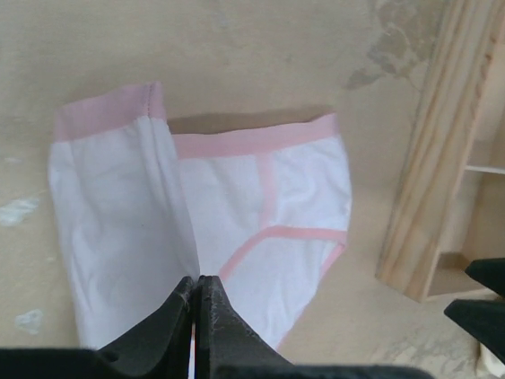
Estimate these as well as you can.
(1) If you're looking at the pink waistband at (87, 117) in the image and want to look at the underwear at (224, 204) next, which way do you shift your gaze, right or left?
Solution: right
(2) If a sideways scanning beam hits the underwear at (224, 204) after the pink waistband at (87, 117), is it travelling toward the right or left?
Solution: right
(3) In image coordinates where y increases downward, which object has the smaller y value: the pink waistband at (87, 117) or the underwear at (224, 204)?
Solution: the pink waistband
